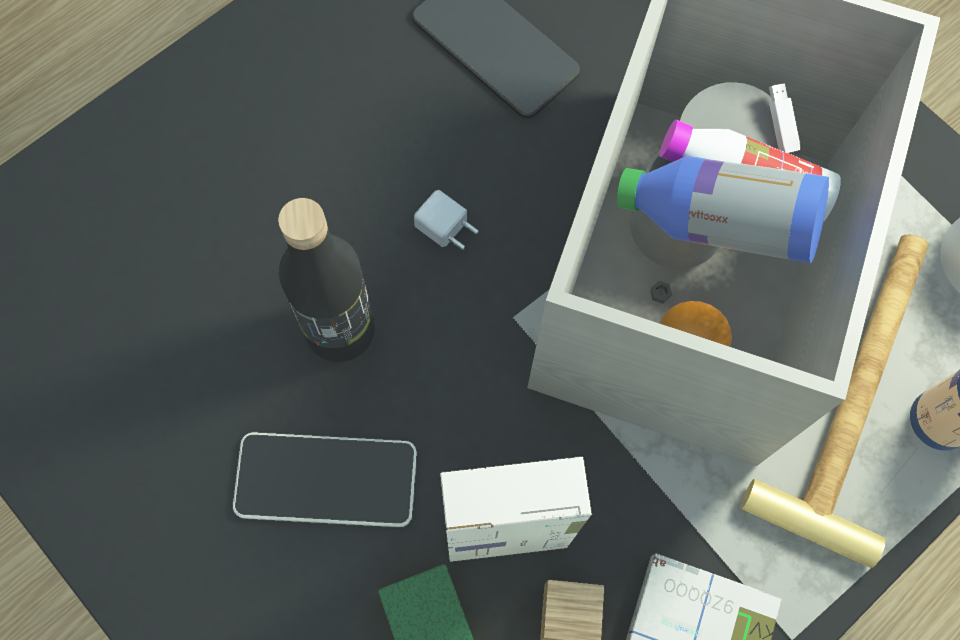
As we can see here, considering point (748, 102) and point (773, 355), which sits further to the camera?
point (773, 355)

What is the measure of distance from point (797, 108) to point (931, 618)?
109.1cm

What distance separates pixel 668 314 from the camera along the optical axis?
34.80 inches

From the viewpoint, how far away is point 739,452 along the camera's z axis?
87.7 cm

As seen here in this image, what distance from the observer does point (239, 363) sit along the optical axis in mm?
922

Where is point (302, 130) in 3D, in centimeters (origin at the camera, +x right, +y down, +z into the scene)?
(-16.2, -17.3, 99.3)

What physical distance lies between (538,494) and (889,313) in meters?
0.389

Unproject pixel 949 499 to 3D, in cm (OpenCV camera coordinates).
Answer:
(38.6, 14.8, 89.3)

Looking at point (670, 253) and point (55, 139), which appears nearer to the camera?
point (670, 253)

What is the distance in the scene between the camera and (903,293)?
921mm

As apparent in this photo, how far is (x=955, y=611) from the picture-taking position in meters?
1.695

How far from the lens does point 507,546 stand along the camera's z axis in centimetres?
81.8

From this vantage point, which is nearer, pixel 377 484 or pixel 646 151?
pixel 377 484

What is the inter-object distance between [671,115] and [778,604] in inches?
17.36

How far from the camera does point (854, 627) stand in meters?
1.685

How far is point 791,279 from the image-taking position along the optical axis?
37.30 inches

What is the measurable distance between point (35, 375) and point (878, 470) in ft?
2.326
